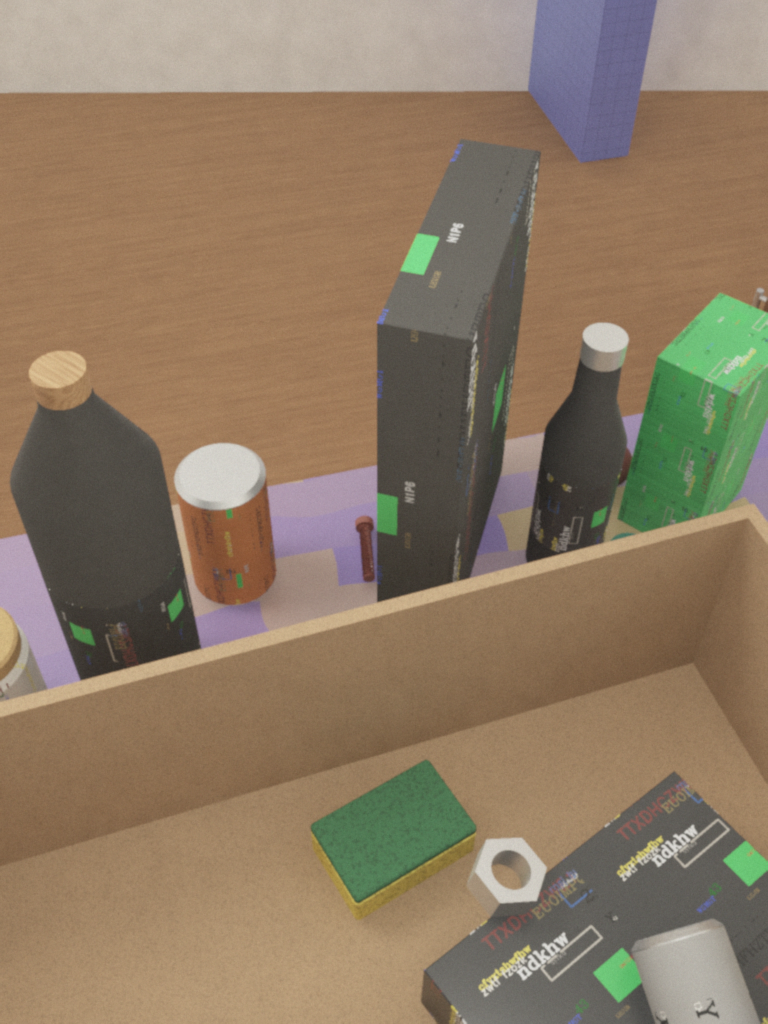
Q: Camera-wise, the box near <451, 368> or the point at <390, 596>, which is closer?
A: the box near <451, 368>
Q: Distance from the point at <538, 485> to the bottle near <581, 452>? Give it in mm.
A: about 65 mm
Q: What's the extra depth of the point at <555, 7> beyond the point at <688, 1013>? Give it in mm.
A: about 2016 mm
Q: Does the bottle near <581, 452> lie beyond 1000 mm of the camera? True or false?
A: false
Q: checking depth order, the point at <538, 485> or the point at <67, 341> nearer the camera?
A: the point at <538, 485>
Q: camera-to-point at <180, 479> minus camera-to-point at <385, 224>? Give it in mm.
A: about -1675 mm
